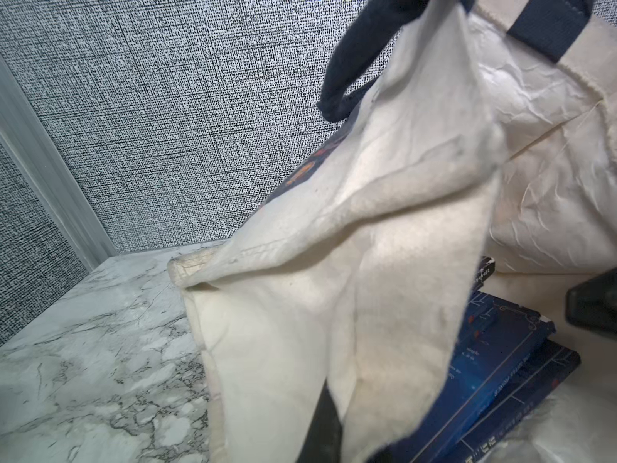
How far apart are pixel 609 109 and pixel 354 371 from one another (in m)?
0.192

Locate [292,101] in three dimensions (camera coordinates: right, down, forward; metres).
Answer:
(-0.025, -0.215, 0.465)

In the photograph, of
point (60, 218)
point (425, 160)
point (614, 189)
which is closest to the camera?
point (425, 160)

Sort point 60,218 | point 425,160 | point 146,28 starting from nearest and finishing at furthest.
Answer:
1. point 425,160
2. point 146,28
3. point 60,218

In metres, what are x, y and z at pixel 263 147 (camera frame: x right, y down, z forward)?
(-0.080, -0.147, 0.500)

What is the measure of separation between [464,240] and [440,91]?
0.045m

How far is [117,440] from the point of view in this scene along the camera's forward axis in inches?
9.17

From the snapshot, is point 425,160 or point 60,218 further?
point 60,218

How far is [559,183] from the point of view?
15.5cm

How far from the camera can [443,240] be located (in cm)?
6.1

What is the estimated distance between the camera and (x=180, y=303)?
1.246 ft

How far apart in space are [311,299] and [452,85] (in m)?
0.093

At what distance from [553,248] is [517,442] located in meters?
0.127

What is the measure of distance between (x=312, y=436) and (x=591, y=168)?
0.202 m

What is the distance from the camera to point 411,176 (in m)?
0.066

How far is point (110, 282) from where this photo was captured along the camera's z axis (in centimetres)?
46.1

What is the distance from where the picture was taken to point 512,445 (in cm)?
15.8

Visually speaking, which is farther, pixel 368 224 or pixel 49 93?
pixel 49 93

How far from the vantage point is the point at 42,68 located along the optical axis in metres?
0.452

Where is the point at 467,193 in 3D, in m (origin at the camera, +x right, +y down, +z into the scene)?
(0.038, -0.008, 0.058)

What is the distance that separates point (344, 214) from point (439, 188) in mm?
32

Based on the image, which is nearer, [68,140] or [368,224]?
[368,224]

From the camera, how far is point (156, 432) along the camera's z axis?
0.755ft
